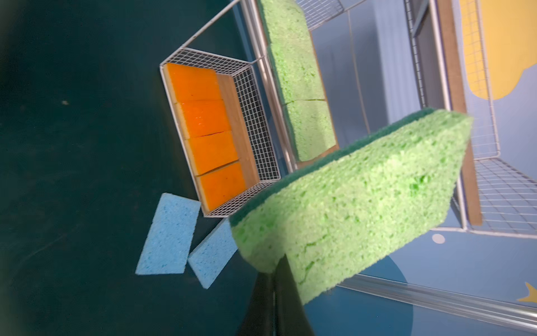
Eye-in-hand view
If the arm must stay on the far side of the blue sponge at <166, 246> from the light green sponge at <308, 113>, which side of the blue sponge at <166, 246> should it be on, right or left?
left
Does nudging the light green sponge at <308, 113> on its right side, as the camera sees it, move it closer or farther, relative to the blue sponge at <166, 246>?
closer
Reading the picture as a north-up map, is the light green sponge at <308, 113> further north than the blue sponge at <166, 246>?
yes
